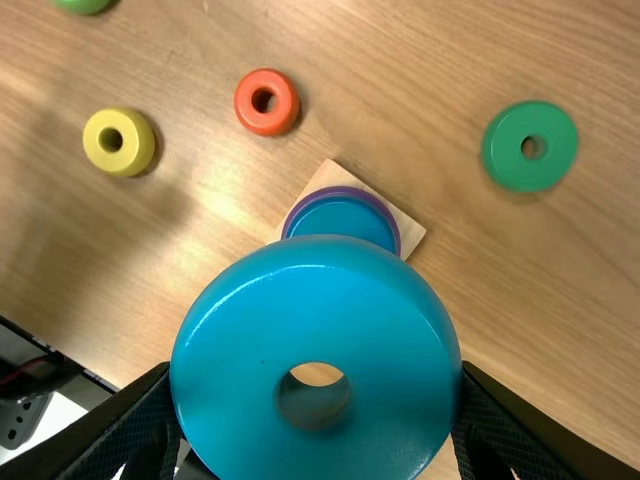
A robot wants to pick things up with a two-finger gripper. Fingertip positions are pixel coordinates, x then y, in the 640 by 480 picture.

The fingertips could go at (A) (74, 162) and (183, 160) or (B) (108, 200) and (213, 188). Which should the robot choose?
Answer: A

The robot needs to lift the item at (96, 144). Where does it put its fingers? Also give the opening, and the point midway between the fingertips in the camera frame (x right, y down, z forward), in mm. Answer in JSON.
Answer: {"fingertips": [[123, 189], [129, 94]], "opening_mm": 69, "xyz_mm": [-137, -72, 283]}

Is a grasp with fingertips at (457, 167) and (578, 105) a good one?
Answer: Yes

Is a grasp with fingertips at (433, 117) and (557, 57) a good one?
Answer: No

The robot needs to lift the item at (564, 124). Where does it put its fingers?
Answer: [[517, 87], [526, 206]]

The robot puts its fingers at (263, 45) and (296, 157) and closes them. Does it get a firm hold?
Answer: Yes

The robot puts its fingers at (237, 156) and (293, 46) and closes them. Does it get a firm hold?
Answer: Yes

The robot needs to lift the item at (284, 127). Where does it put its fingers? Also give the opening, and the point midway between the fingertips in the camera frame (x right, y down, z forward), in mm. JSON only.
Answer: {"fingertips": [[240, 142], [300, 67]], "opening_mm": 66, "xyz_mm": [-30, -95, 269]}

